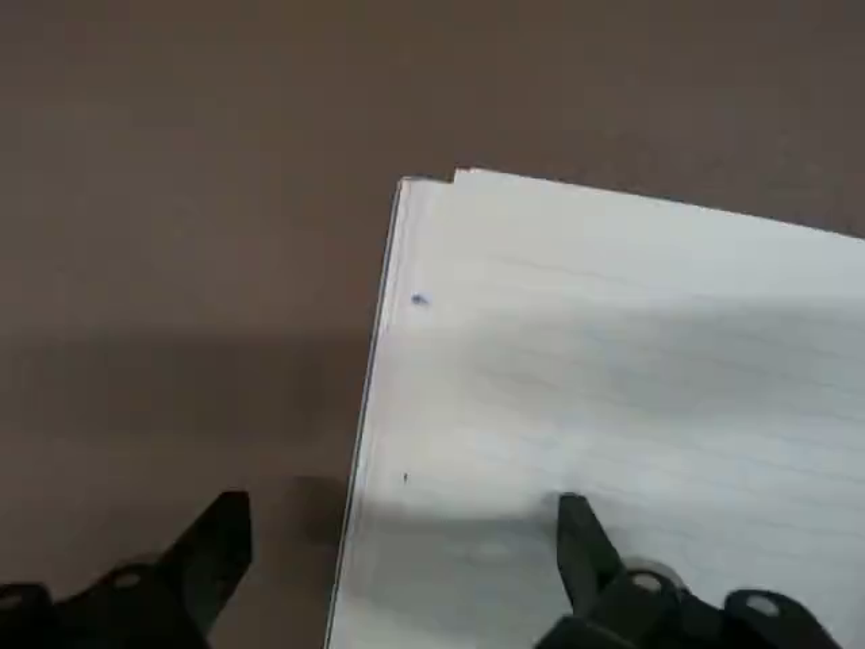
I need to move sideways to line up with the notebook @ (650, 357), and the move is 6.9 cm right.
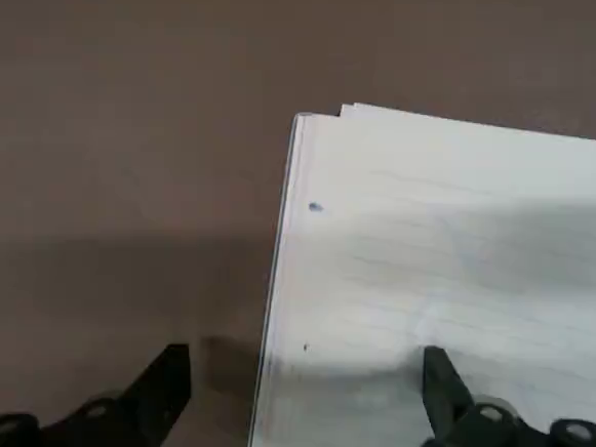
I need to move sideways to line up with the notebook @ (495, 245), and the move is 6.7 cm right.
